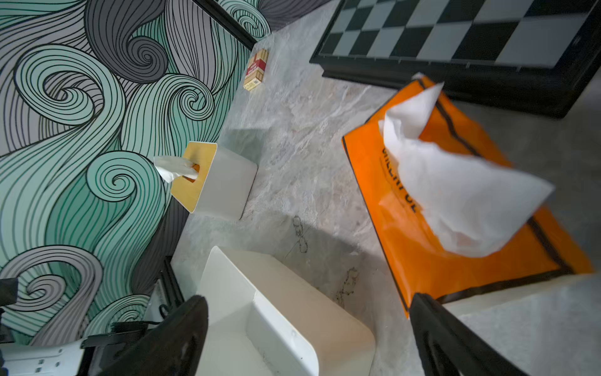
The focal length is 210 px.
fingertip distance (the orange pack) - 0.112 m.
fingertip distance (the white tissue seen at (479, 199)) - 0.096 m.
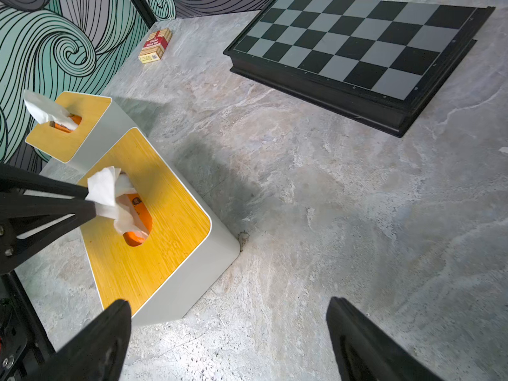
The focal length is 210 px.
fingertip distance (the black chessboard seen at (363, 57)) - 0.317 m.
